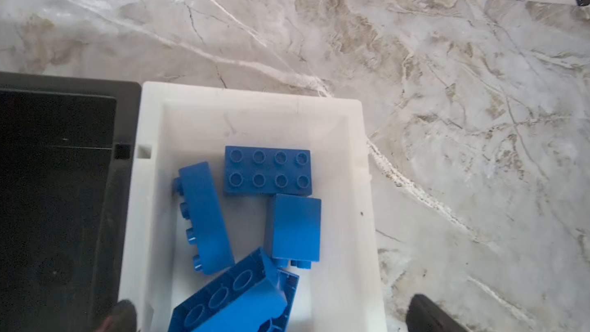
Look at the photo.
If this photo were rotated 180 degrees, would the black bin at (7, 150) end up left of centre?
No.
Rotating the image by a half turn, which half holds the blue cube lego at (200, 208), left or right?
Right.
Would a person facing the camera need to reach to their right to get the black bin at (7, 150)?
Yes.
